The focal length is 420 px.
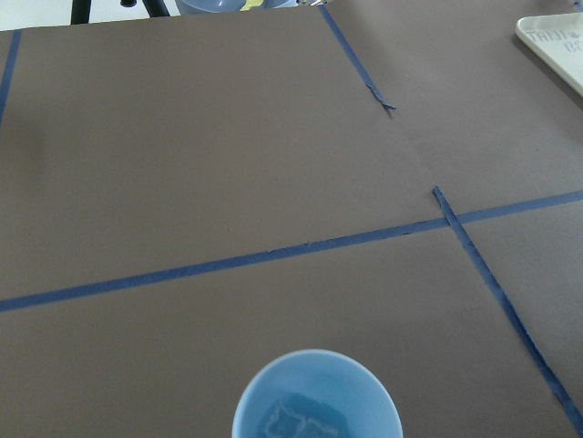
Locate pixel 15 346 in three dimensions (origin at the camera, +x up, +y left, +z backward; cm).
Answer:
(-8.7, 19.3, -29.4)

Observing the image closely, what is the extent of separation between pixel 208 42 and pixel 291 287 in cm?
35.9

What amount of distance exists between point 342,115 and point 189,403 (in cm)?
32.0

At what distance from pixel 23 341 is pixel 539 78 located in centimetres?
59.8

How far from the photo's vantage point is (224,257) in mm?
344

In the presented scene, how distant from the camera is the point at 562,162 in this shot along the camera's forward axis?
0.429 m

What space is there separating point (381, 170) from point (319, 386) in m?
0.235

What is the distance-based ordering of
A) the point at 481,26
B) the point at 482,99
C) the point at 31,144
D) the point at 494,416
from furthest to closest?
the point at 481,26, the point at 482,99, the point at 31,144, the point at 494,416

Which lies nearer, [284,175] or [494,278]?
[494,278]

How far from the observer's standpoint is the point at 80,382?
28.1 cm

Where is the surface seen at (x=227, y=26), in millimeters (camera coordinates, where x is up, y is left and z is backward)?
(257, 85, -557)

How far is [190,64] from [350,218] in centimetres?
28.3

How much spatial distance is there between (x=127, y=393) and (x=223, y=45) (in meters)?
0.419

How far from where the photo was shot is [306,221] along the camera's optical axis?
0.370 metres

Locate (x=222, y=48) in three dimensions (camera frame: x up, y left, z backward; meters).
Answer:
(0.214, 0.086, -0.526)

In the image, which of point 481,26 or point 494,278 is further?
point 481,26

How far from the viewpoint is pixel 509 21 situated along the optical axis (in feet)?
1.969

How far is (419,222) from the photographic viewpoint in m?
0.375

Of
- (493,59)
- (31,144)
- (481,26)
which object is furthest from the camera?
(481,26)

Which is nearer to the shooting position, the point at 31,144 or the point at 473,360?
the point at 473,360

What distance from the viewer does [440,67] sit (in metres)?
0.522

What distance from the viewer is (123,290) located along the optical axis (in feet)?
1.057

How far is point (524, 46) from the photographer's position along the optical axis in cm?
56.1
